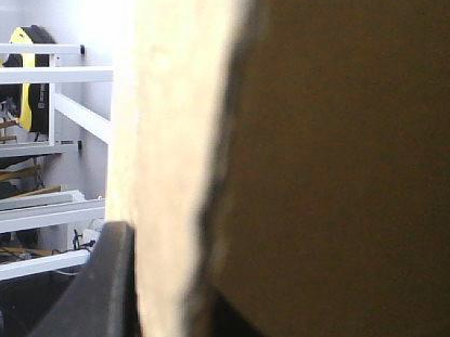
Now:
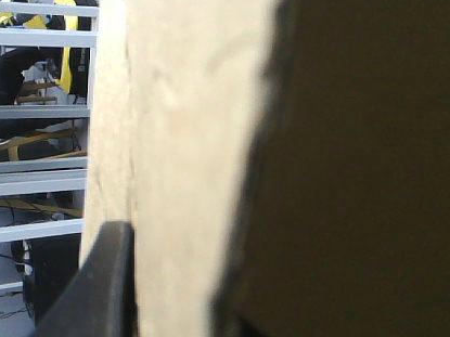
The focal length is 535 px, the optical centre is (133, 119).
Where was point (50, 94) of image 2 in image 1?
[10, 133]
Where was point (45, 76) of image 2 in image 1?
[4, 115]
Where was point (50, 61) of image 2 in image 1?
[9, 99]
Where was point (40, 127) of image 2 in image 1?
[1, 167]
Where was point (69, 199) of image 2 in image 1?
[35, 239]
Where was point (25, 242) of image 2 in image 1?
out of view
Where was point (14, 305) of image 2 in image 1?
out of view
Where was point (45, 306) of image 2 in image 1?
out of view
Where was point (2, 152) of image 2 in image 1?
out of view
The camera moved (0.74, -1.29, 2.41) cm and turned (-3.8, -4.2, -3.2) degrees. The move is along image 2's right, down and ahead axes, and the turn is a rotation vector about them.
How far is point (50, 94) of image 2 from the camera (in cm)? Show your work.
Same point in image 1: (10, 133)
Lens distortion: small
Corrected for the turn = (10, 133) rotated by (3.8, 4.2, 3.2) degrees = (51, 92)
Shift in y = 92 - 94 = -2 px, too small to triangulate
Estimated depth: about 378.1 cm
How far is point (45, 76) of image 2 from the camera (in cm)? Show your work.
Same point in image 1: (4, 115)
Lens distortion: small
Corrected for the turn = (4, 115) rotated by (3.8, 4.2, 3.2) degrees = (46, 74)
Shift in y = 74 - 76 = -2 px, too small to triangulate
Estimated depth: about 378.8 cm
